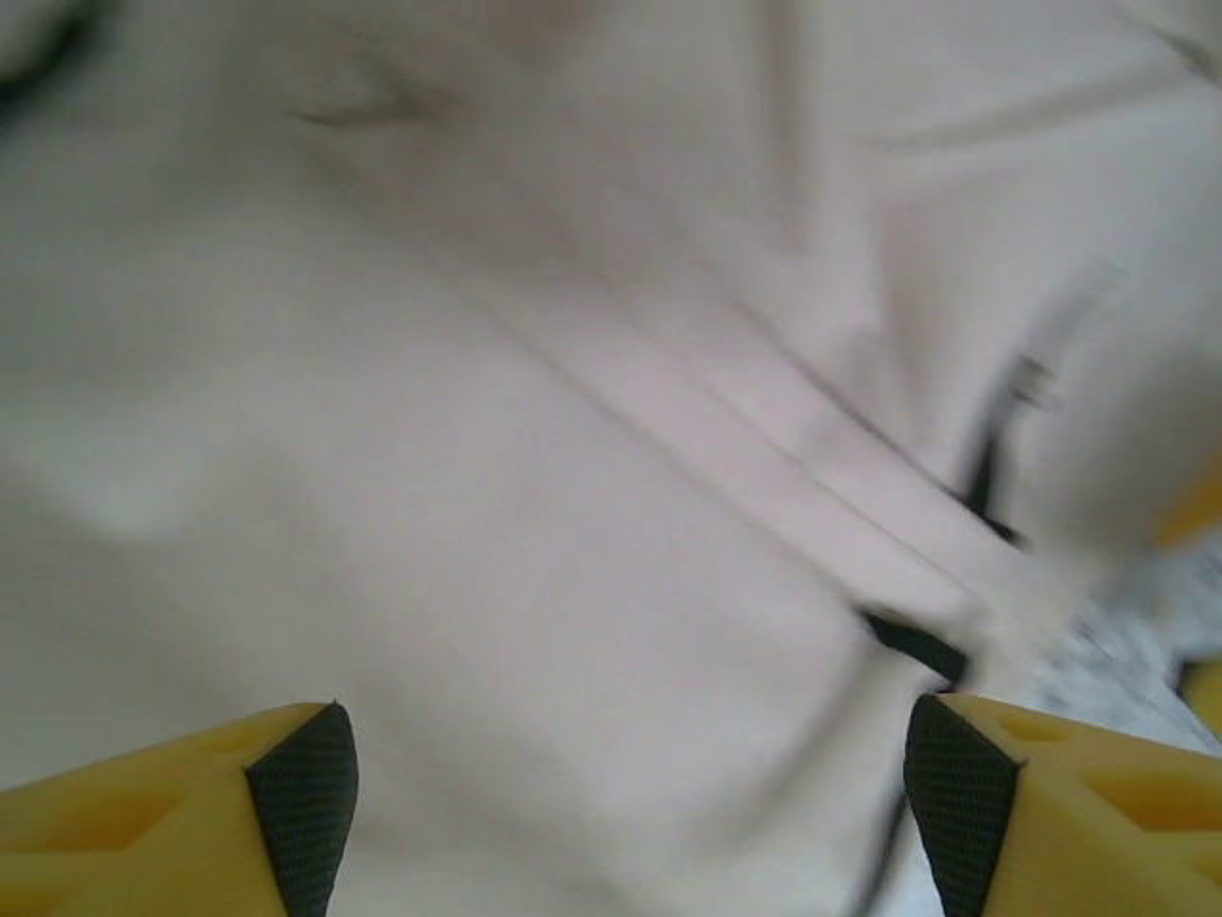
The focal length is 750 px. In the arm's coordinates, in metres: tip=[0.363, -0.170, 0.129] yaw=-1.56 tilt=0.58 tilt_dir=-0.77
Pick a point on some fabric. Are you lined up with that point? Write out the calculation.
Fabric: at (506, 409)
Going straight down, the gripper lands at: (452, 574)
Error right in the image ≈ 0.014 m
Error up in the image ≈ 0.043 m
Image right, in the arm's axes = (cos(yaw), sin(yaw)) = (cos(-1.56), sin(-1.56)) = (0.011, -1.000)
Image up, in the arm's axes = (-sin(yaw), cos(yaw)) = (1.000, 0.011)
Move = error right · image right + error up · image up = 0.014 · (0.011, -1.000) + 0.043 · (1.000, 0.011) = (0.043, -0.014) m
Goal = tip + move = (0.363, -0.170) + (0.043, -0.014) = (0.406, -0.184) m
Length of the move = √(0.043² + (-0.014)²) = 0.045 m
Lined up (within 0.02 m)? 0.045 ≥ 0.02, so no
